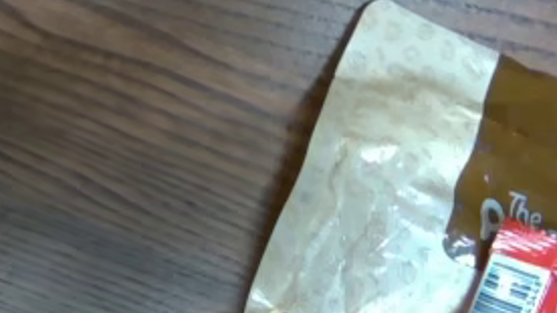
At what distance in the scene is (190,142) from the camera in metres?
0.211

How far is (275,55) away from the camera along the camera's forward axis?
20.8cm

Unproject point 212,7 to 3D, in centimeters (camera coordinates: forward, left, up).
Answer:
(20.3, 2.1, 4.6)

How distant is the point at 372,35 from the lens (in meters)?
0.208

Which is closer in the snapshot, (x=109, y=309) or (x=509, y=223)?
(x=509, y=223)

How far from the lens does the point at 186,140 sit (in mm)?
211

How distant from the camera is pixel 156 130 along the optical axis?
0.686ft

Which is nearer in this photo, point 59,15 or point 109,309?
point 59,15

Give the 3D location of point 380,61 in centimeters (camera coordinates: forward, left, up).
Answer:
(20.9, -2.9, 2.8)

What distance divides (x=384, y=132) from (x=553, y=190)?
2.03 inches

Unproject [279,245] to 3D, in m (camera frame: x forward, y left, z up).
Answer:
(0.214, 0.000, -0.029)

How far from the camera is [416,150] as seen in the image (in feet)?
0.691

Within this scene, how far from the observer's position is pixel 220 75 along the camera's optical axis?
0.681 feet

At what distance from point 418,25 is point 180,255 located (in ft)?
0.341

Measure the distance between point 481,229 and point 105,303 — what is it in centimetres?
12.2

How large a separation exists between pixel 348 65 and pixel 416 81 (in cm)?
2.1

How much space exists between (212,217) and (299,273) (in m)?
0.033

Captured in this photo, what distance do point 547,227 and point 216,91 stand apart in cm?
10.6

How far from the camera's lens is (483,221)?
0.205m

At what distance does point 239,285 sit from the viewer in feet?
0.737
